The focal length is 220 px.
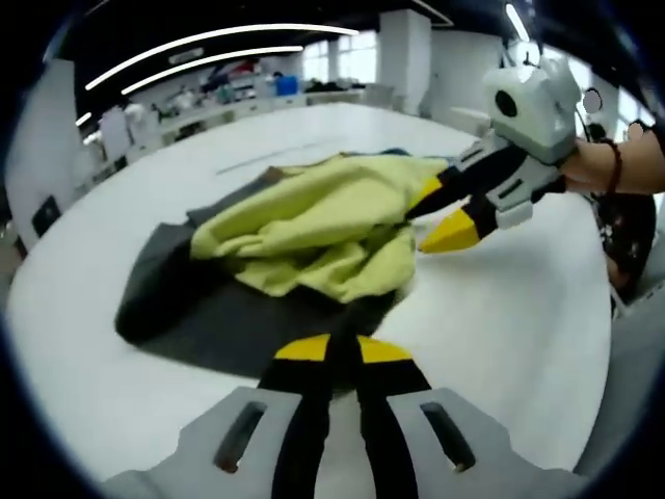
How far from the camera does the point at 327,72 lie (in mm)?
4450

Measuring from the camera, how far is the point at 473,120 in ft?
5.087

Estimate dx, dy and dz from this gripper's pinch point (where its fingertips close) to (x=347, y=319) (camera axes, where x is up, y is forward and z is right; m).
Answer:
(0.006, 0.001, 0.006)

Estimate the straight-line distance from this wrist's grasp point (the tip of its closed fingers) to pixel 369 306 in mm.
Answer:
26

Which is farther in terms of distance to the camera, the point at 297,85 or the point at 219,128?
the point at 297,85

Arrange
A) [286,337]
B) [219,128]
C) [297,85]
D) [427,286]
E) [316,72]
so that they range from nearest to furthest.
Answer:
[286,337]
[427,286]
[219,128]
[297,85]
[316,72]

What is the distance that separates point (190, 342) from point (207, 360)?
0.020m

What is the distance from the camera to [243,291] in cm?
14.4

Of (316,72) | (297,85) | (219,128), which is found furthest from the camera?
(316,72)

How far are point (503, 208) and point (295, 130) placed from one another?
1.735ft

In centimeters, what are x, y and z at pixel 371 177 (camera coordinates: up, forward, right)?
(6.0, 18.9, 2.7)

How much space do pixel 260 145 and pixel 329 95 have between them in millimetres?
2353

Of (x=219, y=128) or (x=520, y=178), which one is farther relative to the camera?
(x=219, y=128)

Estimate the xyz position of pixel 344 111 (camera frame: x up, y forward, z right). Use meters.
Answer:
(0.523, 0.757, 0.012)

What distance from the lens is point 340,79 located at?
134.07 inches

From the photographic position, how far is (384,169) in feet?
0.638

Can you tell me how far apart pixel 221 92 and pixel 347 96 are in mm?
3634

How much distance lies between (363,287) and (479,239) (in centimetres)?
9.5

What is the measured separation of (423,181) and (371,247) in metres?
0.116

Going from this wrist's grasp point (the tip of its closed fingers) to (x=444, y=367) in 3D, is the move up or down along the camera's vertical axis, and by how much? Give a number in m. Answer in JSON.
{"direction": "down", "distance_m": 0.021}

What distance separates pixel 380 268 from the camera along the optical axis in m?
0.147

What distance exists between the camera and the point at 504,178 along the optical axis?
0.149m

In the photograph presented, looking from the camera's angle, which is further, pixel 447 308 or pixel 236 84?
pixel 236 84

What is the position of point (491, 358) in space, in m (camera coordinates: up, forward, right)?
(-0.072, 0.103, 0.096)

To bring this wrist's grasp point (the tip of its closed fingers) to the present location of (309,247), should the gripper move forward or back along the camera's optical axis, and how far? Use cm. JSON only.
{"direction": "forward", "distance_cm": 2.9}

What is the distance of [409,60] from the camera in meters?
2.787

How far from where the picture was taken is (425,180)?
227 mm
